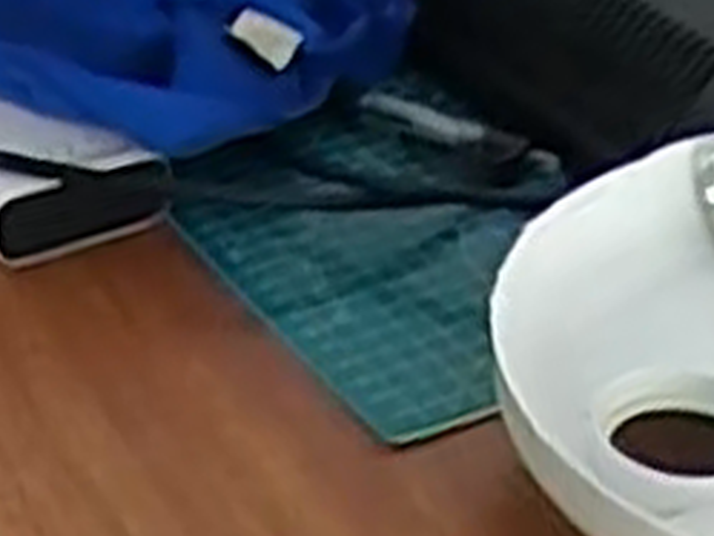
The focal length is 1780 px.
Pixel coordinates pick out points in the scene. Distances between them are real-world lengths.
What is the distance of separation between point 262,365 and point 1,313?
9.0 cm

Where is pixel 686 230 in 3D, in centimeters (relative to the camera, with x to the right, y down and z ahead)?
(9.9, -1.1, 54.3)

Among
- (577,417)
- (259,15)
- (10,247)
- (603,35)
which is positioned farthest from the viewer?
(603,35)

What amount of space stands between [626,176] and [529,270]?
0.181ft

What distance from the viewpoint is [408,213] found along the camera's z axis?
24.10 inches

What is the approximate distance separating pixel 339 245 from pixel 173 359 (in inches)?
3.16

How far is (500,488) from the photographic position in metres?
0.515

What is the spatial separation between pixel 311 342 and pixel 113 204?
0.276 feet

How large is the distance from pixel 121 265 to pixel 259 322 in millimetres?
57

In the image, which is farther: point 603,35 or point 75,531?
point 603,35

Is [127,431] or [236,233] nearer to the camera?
[127,431]

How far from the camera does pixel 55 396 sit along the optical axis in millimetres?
535

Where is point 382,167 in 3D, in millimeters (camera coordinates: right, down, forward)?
(9, -35, 623)

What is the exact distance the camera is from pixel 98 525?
19.03 inches

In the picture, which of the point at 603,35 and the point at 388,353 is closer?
the point at 388,353

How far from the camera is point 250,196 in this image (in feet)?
1.966

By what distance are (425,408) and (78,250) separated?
0.140 m

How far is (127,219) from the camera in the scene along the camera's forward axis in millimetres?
595

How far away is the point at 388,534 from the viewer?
0.483 meters

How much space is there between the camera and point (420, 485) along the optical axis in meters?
0.506

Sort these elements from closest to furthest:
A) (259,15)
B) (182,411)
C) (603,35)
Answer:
(182,411) < (259,15) < (603,35)

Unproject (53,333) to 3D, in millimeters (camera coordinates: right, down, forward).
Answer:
(-98, 21, 567)

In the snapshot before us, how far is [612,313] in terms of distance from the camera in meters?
0.517
